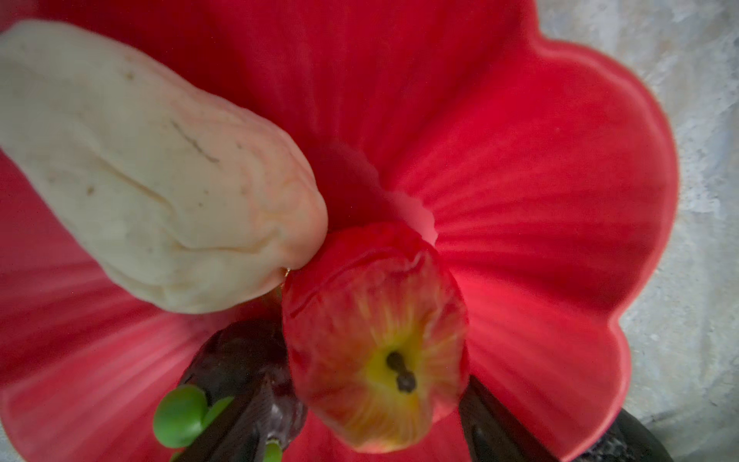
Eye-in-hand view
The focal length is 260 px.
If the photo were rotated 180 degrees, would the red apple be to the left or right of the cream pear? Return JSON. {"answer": "left"}
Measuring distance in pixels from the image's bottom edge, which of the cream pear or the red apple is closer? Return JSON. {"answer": "the red apple"}
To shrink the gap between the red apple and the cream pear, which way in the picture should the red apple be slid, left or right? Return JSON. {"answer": "left"}
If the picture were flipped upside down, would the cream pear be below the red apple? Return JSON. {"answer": "yes"}
